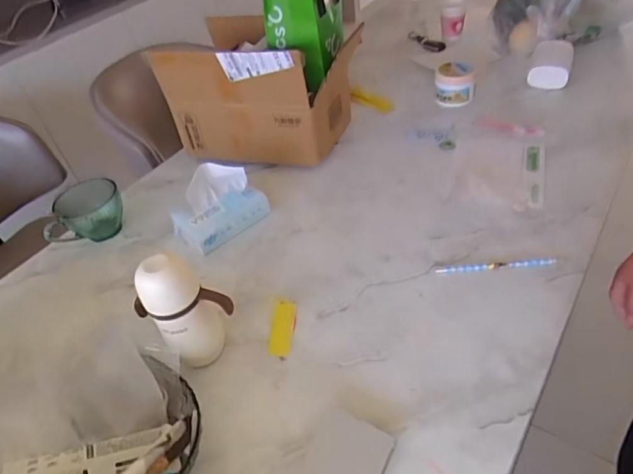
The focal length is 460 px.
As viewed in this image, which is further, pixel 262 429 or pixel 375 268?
pixel 375 268

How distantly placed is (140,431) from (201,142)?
59.5 cm

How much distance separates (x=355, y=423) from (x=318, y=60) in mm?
619

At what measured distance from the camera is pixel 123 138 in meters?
1.12

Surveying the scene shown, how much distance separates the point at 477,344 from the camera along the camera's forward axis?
22.79 inches

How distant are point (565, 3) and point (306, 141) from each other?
64.3 cm

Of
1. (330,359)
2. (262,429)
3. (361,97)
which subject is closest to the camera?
(262,429)

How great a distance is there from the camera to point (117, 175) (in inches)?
67.64

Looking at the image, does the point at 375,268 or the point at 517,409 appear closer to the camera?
the point at 517,409

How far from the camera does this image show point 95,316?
0.65m

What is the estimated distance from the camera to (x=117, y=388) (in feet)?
1.70

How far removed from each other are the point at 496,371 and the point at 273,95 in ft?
1.81

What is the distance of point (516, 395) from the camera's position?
519 mm

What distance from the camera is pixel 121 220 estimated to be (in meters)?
0.87

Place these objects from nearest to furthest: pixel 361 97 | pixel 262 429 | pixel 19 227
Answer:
pixel 262 429
pixel 361 97
pixel 19 227

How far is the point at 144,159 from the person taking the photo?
1122 millimetres

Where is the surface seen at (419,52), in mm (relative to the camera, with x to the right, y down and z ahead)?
(264, -475, 1191)

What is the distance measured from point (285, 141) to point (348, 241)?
26.2 centimetres

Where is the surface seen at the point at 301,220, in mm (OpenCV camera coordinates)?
(-26, -28, 782)

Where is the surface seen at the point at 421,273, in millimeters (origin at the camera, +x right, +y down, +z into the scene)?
(151, 53, 662)

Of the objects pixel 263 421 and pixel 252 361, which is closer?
pixel 263 421

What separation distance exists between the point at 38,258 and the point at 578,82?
109.6cm

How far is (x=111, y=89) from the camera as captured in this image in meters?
1.15
